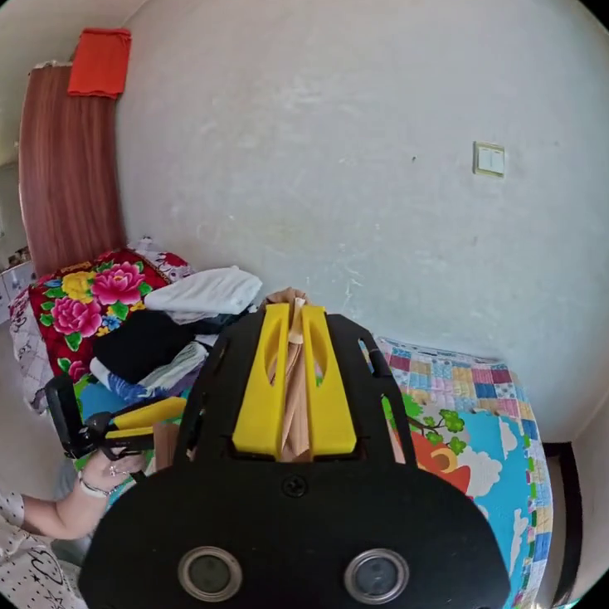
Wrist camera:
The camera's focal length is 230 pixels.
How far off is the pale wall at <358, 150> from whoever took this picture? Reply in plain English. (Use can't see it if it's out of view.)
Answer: 724mm from the camera.
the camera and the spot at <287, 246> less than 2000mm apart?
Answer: Yes
